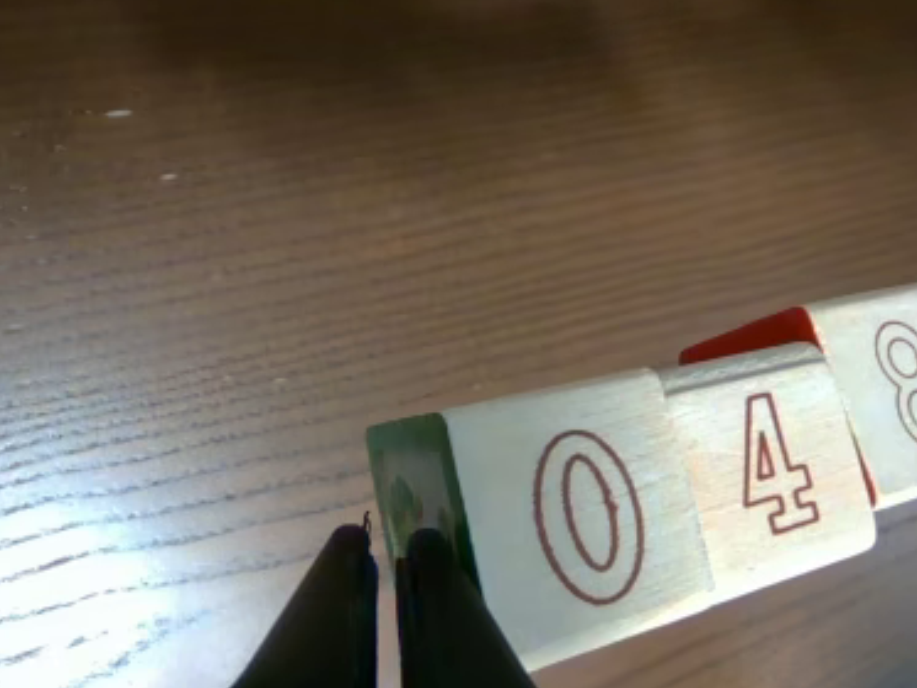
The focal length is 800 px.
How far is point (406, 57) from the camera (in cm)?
20.9
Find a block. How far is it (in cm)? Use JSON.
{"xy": [763, 433], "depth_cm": 10.6}
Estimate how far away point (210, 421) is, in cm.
20.2
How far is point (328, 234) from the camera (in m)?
0.21
